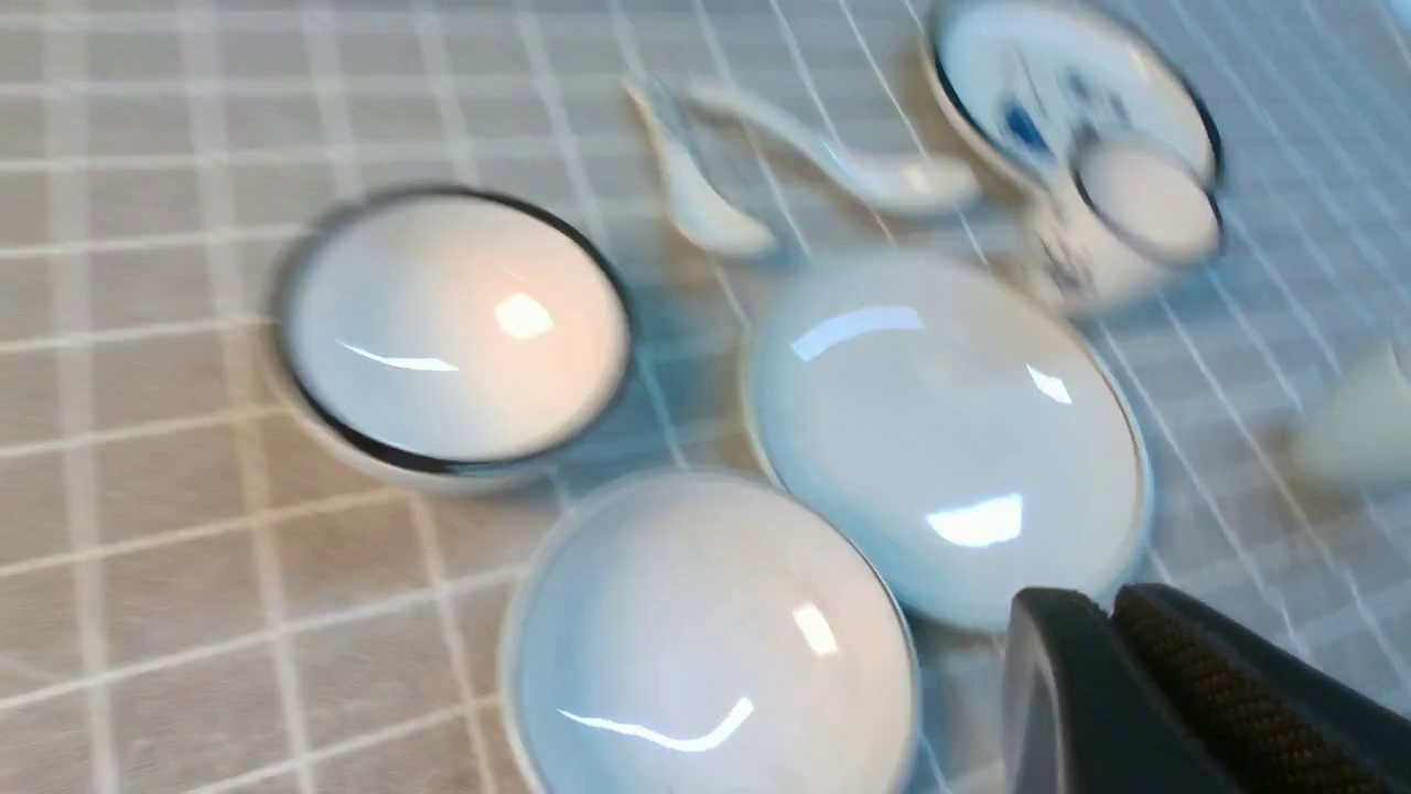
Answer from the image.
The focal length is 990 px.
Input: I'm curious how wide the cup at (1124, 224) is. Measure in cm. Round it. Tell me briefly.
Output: In reality, the cup at (1124, 224) is 6 centimetres wide.
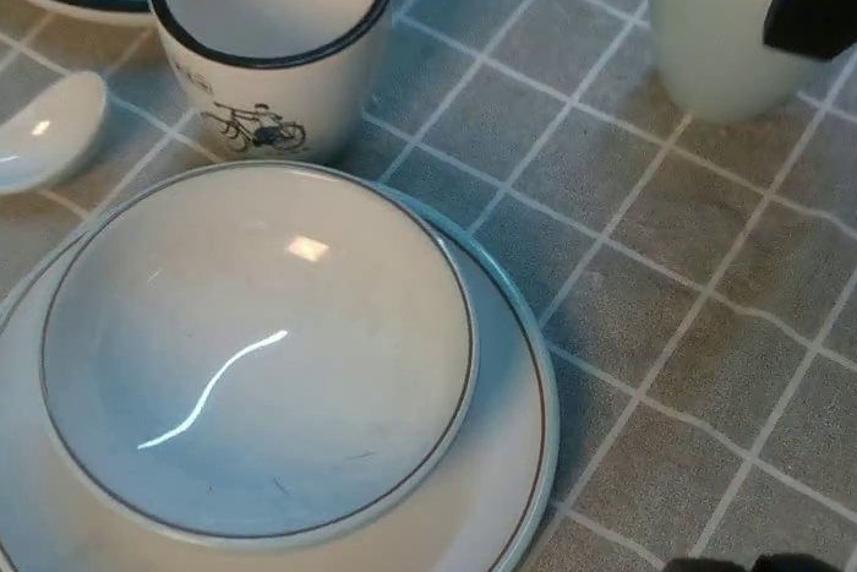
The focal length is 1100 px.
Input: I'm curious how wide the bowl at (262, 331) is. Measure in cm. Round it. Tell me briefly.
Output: In reality, the bowl at (262, 331) is 12 centimetres wide.
